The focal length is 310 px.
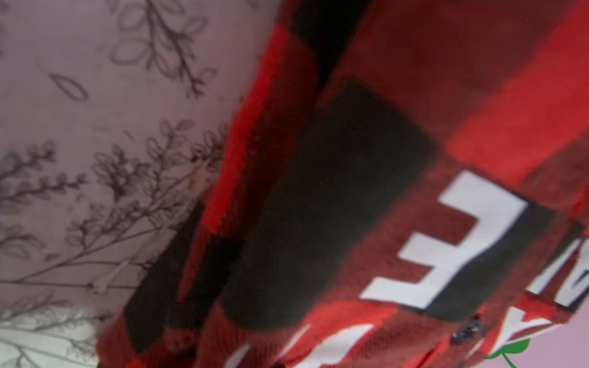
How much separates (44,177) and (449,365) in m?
0.182

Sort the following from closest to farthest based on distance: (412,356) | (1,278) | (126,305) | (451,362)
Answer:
(1,278) → (126,305) → (412,356) → (451,362)

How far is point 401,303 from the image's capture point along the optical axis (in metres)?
0.096

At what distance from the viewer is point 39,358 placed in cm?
7.2

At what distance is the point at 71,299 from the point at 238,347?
43 millimetres

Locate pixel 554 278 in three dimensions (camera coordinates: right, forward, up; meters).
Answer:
(0.125, 0.156, -0.043)

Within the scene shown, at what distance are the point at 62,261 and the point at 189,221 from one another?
0.093 ft

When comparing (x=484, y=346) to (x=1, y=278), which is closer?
(x=1, y=278)

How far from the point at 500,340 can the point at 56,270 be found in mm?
206

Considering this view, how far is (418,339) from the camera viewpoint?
0.368ft

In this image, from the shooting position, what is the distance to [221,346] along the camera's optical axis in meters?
0.062

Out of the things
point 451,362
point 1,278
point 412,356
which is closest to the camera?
point 1,278

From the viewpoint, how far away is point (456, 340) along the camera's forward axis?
13.4cm

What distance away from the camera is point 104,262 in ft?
0.226

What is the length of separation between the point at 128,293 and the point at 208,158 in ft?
0.138

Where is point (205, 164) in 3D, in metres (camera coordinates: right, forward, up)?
(-0.021, 0.071, 0.004)

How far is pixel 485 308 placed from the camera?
0.386ft

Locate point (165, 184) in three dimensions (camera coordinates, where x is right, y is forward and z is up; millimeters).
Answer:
(-30, 68, 0)

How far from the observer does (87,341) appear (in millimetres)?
78

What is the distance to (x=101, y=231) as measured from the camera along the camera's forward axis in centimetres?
6.5

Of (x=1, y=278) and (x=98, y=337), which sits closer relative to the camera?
(x=1, y=278)
